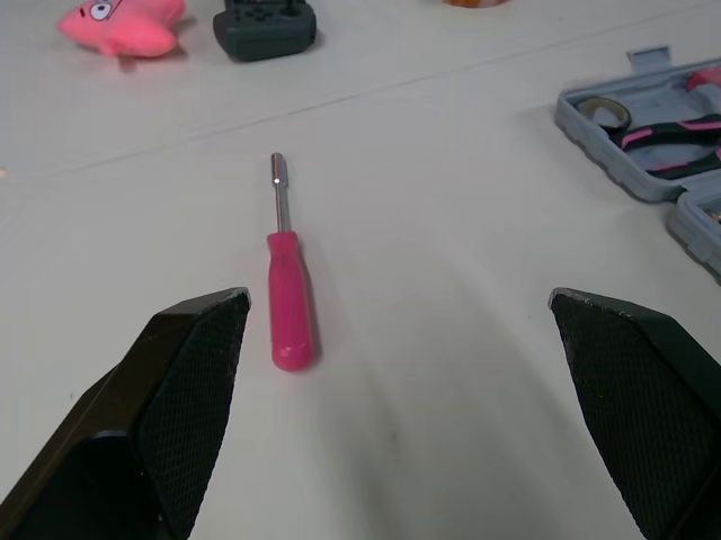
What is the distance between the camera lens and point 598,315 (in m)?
0.085

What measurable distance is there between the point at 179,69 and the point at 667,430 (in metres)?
0.456

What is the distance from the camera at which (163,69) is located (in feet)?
1.346

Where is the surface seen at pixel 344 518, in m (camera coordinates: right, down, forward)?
(-0.007, 0.102, 0.179)

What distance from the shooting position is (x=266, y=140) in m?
0.342

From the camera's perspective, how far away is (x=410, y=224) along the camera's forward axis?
0.934ft

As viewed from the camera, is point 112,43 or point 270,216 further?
point 112,43

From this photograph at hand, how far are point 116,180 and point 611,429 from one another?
0.333 metres

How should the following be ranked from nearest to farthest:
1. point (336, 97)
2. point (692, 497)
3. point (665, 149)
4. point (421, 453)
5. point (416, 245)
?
point (692, 497) → point (421, 453) → point (416, 245) → point (665, 149) → point (336, 97)

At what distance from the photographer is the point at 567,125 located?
340 mm

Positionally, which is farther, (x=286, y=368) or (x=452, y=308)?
(x=452, y=308)

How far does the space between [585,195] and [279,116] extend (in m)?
0.239

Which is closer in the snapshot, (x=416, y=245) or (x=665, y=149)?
(x=416, y=245)

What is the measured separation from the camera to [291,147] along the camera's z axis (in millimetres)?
335

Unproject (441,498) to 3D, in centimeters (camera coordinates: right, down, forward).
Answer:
(3.4, 9.7, 18.4)

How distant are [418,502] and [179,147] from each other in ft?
0.956

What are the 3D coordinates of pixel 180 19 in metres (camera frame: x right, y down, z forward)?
(-0.190, -0.262, 0.468)

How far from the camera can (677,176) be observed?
0.952 feet

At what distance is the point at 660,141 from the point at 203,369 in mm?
363

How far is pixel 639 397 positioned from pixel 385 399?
151mm

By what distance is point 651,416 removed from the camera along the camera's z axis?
6.8cm

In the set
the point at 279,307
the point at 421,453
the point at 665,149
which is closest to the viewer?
the point at 421,453

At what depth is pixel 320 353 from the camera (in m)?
0.227
